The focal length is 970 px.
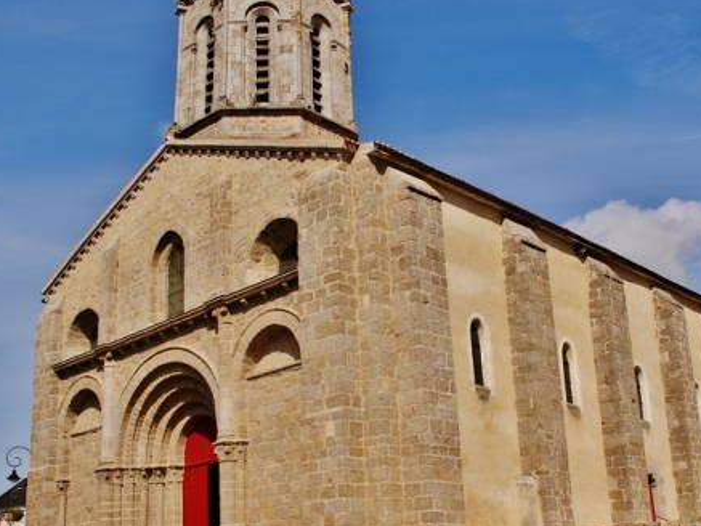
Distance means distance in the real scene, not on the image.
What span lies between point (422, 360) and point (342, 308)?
5.34 feet

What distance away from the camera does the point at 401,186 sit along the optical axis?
17245 mm

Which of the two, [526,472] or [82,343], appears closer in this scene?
[526,472]

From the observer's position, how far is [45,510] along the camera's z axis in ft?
75.7

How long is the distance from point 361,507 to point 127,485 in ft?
24.2

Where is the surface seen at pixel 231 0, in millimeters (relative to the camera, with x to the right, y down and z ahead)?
(-3030, -6694, 24636)

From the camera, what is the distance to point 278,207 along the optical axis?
750 inches

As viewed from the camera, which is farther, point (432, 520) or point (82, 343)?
point (82, 343)

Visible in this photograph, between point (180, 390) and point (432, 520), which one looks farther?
point (180, 390)

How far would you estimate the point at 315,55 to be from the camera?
1000 inches

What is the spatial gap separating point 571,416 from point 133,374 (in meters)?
9.52

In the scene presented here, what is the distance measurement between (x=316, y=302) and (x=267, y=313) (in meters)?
1.80

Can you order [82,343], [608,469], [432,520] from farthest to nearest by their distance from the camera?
[82,343] → [608,469] → [432,520]

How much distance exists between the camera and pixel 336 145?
1803 centimetres

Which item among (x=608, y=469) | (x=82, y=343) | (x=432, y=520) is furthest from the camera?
(x=82, y=343)

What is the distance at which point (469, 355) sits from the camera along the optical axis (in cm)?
1790

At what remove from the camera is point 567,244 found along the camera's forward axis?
74.3ft

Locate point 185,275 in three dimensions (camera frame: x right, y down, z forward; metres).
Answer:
(-3.57, 0.26, 20.99)

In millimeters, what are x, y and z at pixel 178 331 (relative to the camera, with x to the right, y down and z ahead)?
(-3605, 1430, 20423)

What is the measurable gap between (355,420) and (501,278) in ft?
17.0

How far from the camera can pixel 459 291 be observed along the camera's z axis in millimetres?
18294

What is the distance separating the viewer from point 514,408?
18695 mm

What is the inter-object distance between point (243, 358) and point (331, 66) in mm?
9744
